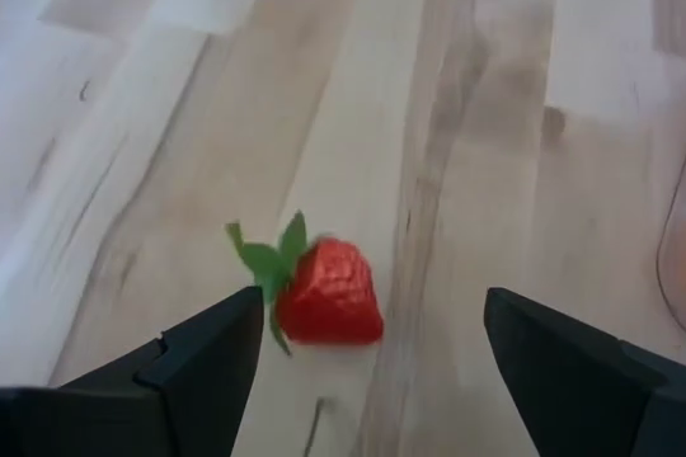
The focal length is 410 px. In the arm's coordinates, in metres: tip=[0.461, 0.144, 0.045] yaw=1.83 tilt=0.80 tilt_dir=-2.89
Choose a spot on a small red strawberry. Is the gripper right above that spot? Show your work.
Small red strawberry: pixel (329, 295)
Where the gripper would land: (374, 313)
Gap right in the image ≈ -0.014 m
Gap up in the image ≈ 0.004 m
Image right, in the arm's axes = (cos(yaw), sin(yaw)) = (cos(1.83), sin(1.83)) = (-0.256, 0.967)
Image up, in the arm's axes = (-sin(yaw), cos(yaw)) = (-0.967, -0.256)
Move = gap right * image right + gap up * image up = -0.014 * (-0.256, 0.967) + 0.004 * (-0.967, -0.256) = (0.000, -0.015) m
New position = tip + move = (0.461, 0.144) + (0.000, -0.015) = (0.461, 0.129) m
Length of the move = sqrt(0.000^2 + (-0.015)^2) = 0.015 m
Lined up (within 0.02 m)? 0.015 < 0.02, so yes
